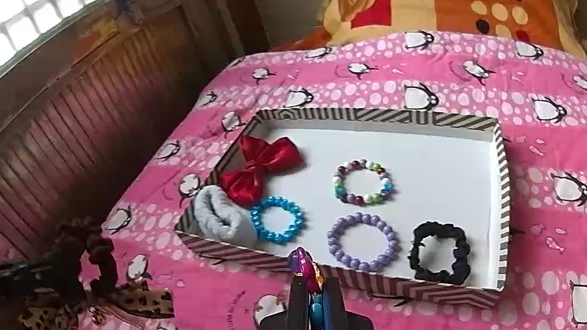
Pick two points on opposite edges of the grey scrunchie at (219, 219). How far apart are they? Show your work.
Physical size ≈ 4.4 cm
Opposite edges: (211, 239), (239, 205)
Size in pixels = √((239 − 211)² + (239 − 205)²) = 44 px
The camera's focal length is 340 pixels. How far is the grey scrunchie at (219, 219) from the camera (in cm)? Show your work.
Distance = focal length × physical size ÷ size in pixels = 340 × 4.4 ÷ 44 = 34.0 cm
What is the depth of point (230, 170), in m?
0.422
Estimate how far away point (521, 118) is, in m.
0.371
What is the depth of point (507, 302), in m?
0.240
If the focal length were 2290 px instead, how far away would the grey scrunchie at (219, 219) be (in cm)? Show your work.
Distance = focal length × physical size ÷ size in pixels = 2290 × 4.4 ÷ 44 = 229.0 cm
